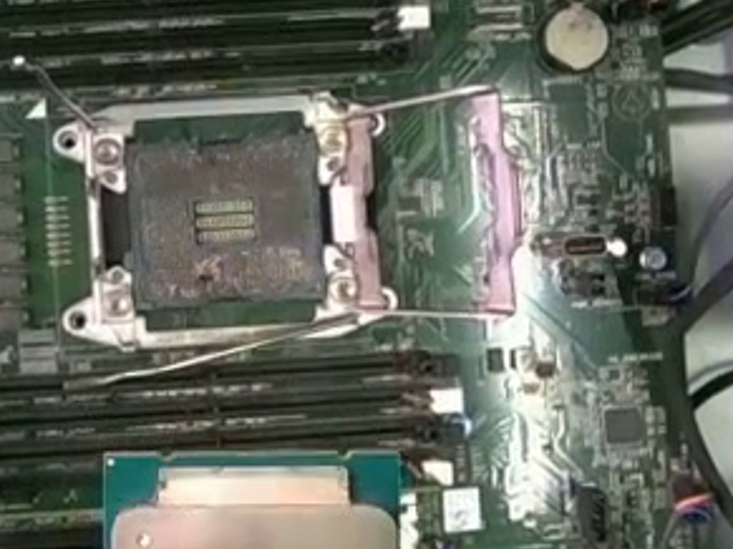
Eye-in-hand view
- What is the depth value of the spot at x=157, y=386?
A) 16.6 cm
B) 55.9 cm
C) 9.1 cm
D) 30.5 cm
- D
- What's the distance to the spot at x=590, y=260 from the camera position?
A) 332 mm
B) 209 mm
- A
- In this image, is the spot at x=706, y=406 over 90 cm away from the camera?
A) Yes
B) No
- B
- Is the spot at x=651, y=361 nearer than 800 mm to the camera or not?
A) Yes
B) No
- A
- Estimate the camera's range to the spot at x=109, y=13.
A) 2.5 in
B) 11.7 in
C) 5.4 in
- B
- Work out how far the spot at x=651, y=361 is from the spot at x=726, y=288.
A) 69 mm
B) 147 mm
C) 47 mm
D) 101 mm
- C
